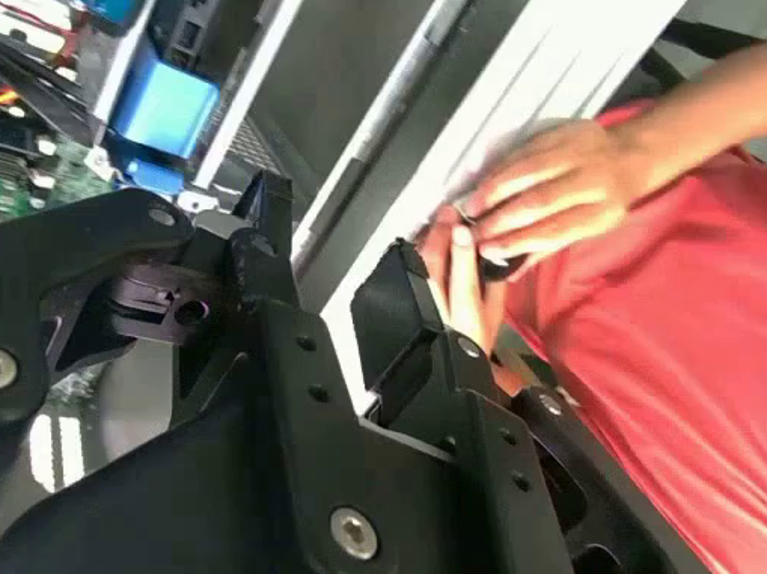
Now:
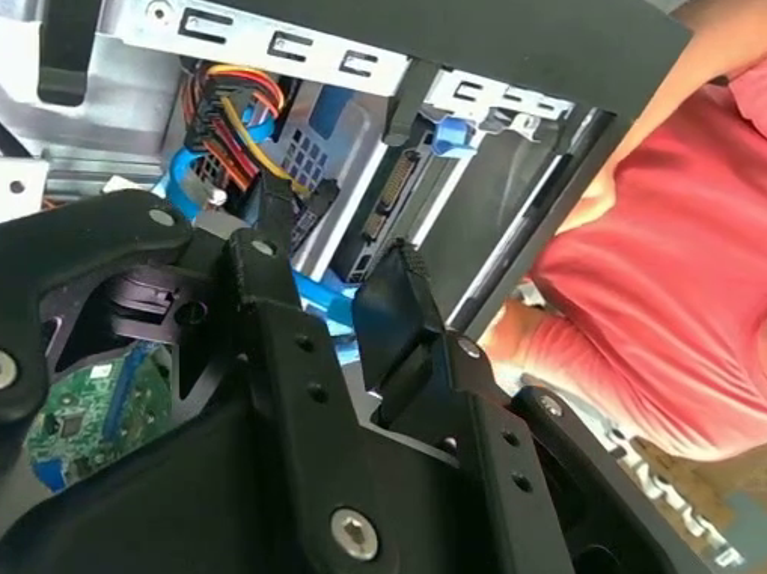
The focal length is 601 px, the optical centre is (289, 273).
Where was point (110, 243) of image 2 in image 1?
on the gripper
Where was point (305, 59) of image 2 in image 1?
out of view
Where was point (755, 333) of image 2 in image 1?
out of view
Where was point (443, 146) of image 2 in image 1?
out of view
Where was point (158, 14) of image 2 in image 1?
out of view
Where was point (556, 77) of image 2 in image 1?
out of view
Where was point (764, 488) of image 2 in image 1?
out of view
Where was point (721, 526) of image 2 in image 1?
out of view
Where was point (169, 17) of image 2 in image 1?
out of view
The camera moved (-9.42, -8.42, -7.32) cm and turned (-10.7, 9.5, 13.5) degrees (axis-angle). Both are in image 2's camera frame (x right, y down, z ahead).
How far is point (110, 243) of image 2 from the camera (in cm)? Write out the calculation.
Same point in image 1: it moves with the camera, so can't triangulate
Depth by eye: about 9.4 cm
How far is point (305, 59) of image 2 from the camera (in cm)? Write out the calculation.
Same point in image 1: out of view, so can't triangulate
Depth by eye: about 13.9 cm
